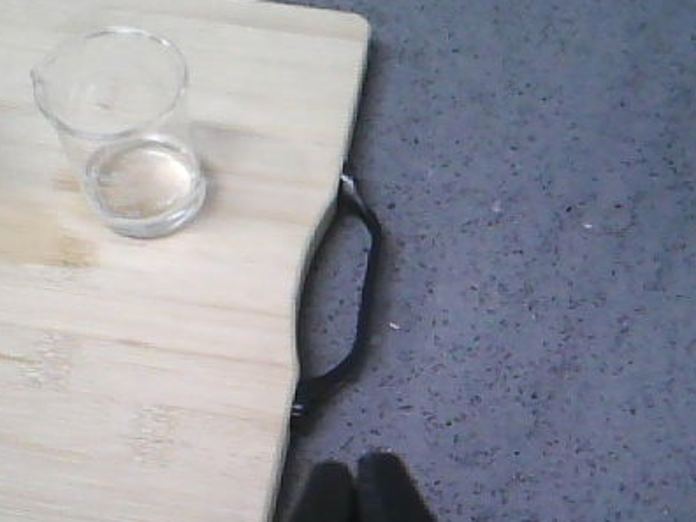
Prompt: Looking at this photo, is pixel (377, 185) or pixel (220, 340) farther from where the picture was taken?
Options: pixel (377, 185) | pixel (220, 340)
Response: pixel (377, 185)

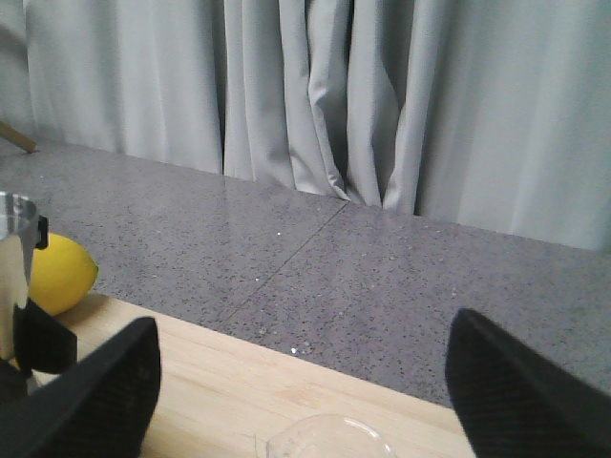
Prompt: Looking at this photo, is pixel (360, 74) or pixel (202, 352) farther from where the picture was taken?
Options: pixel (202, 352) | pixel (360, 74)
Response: pixel (360, 74)

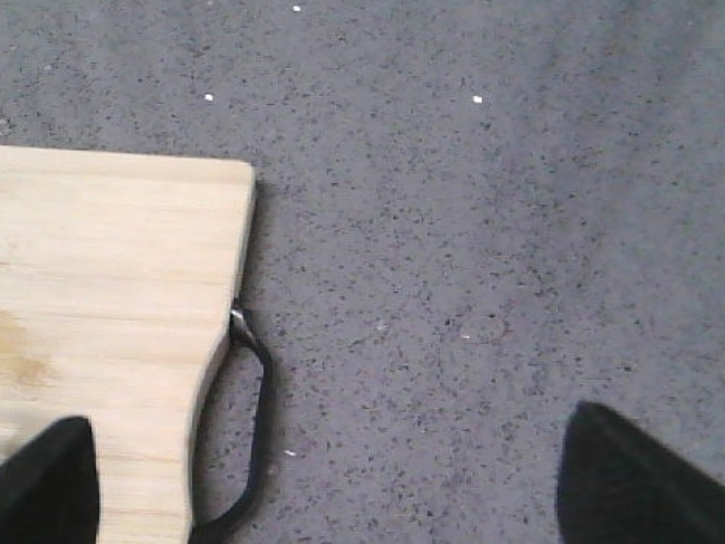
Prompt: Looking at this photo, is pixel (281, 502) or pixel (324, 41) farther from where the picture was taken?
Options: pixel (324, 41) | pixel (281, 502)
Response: pixel (324, 41)

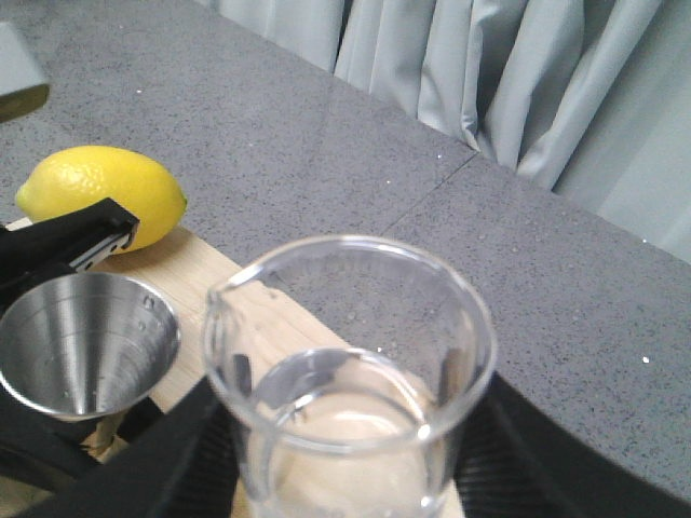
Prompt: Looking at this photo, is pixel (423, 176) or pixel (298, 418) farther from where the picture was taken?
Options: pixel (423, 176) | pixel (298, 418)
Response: pixel (423, 176)

